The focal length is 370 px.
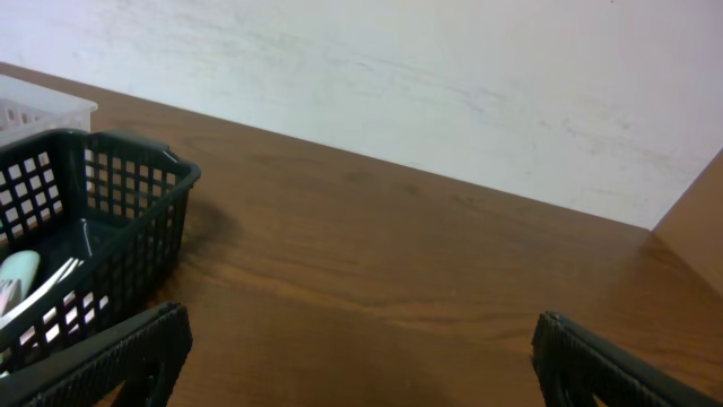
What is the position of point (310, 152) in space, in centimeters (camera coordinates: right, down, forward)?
(-7.6, -7.9, 57.9)

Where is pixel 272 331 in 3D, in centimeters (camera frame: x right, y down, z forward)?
(-6.7, 10.2, 28.8)

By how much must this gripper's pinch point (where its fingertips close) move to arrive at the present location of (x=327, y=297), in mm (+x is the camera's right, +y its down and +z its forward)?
(-28, 52, 238)

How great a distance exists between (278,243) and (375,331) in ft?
0.447

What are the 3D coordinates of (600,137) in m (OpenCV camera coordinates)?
(0.384, -0.102, 0.577)

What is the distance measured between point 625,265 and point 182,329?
2.017ft

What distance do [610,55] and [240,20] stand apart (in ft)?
1.742

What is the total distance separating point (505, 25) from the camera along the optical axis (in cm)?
50.4

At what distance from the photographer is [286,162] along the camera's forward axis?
53.5cm

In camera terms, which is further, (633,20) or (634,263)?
(634,263)

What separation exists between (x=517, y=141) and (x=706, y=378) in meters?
0.365

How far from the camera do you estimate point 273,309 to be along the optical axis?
30.8cm

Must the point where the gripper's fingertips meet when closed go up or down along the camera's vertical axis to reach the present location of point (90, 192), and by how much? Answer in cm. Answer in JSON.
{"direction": "up", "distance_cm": 4.3}

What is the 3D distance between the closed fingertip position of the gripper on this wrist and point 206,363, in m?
0.206

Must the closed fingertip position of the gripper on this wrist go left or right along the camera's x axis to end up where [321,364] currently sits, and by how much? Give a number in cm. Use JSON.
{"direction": "left", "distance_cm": 2.8}

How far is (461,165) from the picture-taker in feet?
2.024

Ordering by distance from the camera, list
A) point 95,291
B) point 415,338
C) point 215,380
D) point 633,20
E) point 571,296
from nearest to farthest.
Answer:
point 95,291 → point 215,380 → point 415,338 → point 571,296 → point 633,20

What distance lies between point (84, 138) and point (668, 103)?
74.0 cm

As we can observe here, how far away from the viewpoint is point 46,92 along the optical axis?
0.338 metres

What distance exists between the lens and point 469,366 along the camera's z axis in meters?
0.307

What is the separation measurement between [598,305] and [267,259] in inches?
15.09

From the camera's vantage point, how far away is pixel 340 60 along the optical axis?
1.775ft

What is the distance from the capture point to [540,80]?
0.539 metres

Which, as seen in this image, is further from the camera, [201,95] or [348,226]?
[201,95]

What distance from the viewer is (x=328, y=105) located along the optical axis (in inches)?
22.72

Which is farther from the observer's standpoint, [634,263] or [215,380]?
[634,263]

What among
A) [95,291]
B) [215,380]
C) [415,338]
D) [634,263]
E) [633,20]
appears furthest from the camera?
[634,263]
